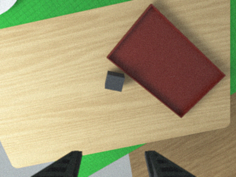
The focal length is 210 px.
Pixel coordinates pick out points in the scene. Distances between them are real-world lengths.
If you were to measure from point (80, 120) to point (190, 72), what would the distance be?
9.54 inches

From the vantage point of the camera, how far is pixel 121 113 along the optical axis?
0.433 metres

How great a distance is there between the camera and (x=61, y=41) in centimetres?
37.4

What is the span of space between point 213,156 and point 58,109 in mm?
605

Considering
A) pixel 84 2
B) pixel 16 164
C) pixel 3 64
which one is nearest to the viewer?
pixel 84 2

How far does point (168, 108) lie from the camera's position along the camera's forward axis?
0.435 metres

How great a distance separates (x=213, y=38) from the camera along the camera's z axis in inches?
15.28

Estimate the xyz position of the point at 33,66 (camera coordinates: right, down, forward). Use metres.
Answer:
(-0.159, -0.042, 0.387)

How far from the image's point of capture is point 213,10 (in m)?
0.370

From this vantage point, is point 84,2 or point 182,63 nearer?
point 84,2

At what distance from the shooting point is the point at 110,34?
375mm

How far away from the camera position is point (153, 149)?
38.03 inches

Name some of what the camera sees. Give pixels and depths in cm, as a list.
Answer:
- block (114,81): 37.8 cm
- tray (165,62): 39.6 cm

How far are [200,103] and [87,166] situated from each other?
0.942 feet

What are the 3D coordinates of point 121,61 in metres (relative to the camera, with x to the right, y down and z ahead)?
(0.006, -0.050, 0.391)

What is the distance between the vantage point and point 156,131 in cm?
45.4

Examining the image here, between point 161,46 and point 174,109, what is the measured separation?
0.137 m

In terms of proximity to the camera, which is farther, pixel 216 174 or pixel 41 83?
pixel 216 174
